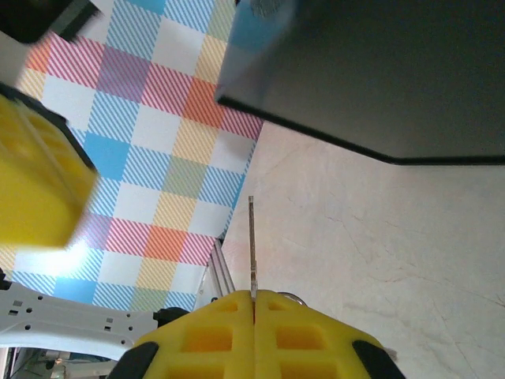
1. I need to know: is the spot at (315, 236) nearer the camera than the spot at (124, 132) is?
yes
2. How far away does the spot at (328, 324) sit from the point where this was shot in meters? Round it. Tell me briefly.
I'd estimate 0.07 m.
3. The spot at (224, 160) vs the spot at (19, 190): is the first one nearer the camera?
no
4. What's the camera's distance to the spot at (84, 119) in meters? Round it. Tell me briefly.
0.63 m, roughly.
